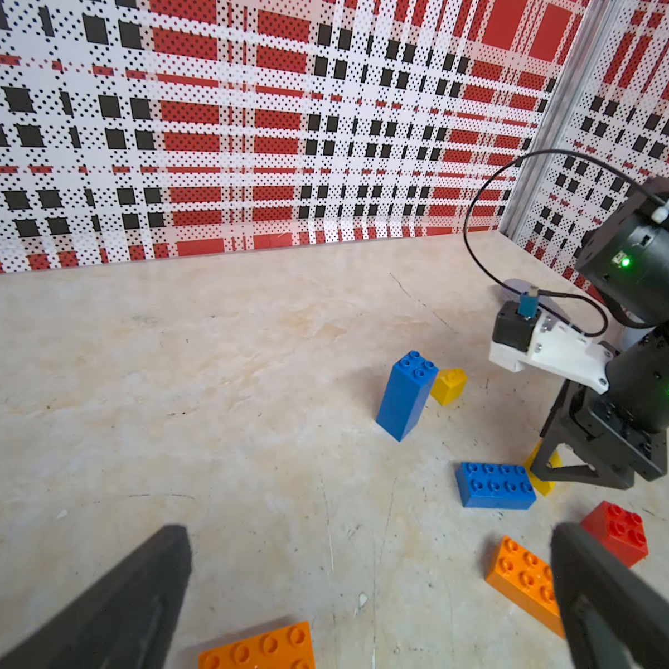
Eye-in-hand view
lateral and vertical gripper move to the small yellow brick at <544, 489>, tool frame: Right 6.6 inches / down 7.8 inches.
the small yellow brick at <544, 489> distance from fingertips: 12.7 inches.
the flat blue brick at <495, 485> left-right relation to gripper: Right.
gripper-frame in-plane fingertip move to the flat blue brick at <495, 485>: Right 4.5 inches / down 6.9 inches.
